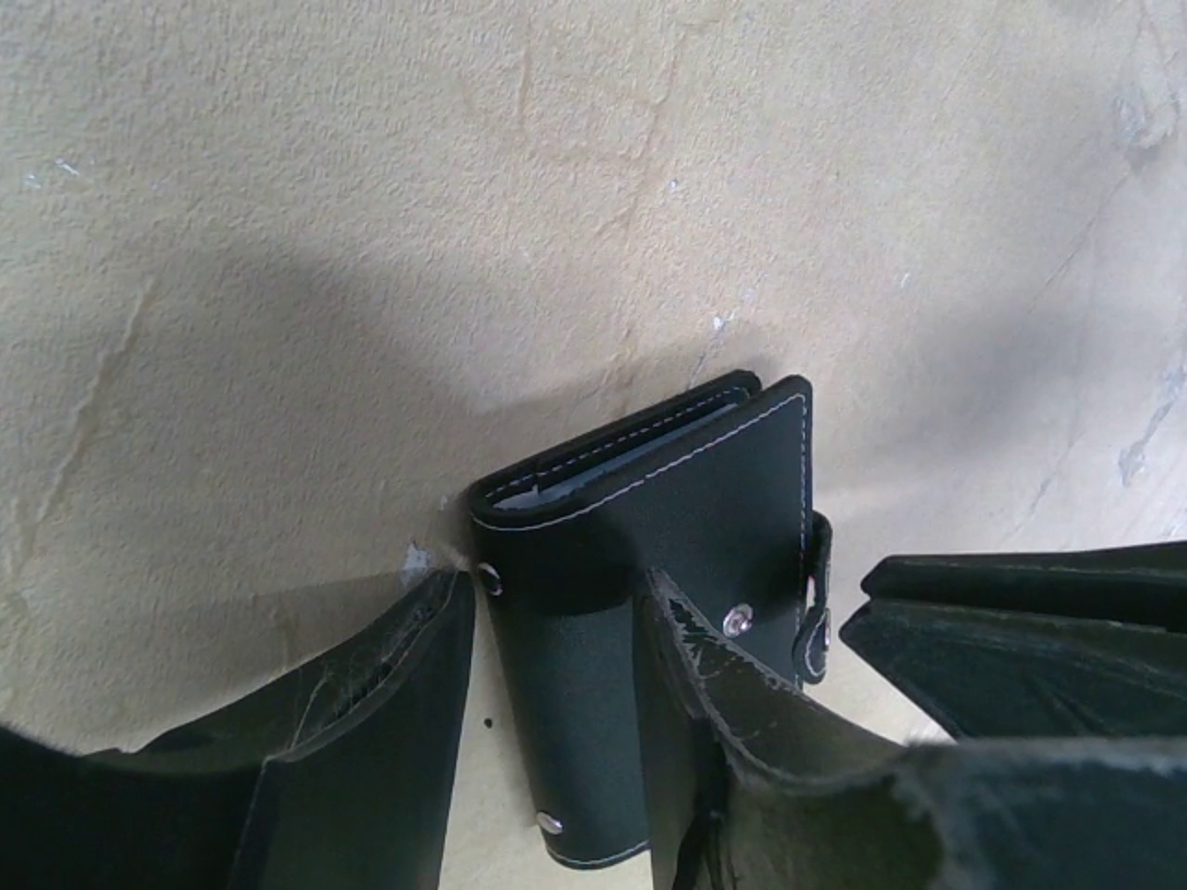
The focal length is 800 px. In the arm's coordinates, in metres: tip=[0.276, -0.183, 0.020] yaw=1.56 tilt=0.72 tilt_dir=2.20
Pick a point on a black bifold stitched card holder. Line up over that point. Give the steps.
Black bifold stitched card holder: pixel (674, 492)
Going straight down, the gripper lands at: (549, 587)
Error right in the image ~ 0.026 m
Error up in the image ~ 0.014 m
Image right, in the arm's axes = (cos(yaw), sin(yaw)) = (cos(1.56), sin(1.56)) = (0.011, 1.000)
Image up, in the arm's axes = (-sin(yaw), cos(yaw)) = (-1.000, 0.011)
Move = error right * image right + error up * image up = 0.026 * (0.011, 1.000) + 0.014 * (-1.000, 0.011) = (-0.014, 0.026) m
Target = tip + move = (0.276, -0.183) + (-0.014, 0.026) = (0.262, -0.157) m
Length of the move = sqrt((-0.014)**2 + 0.026**2) = 0.030 m
Lined up before the move (within 0.02 m)? 0.030 >= 0.02, so no
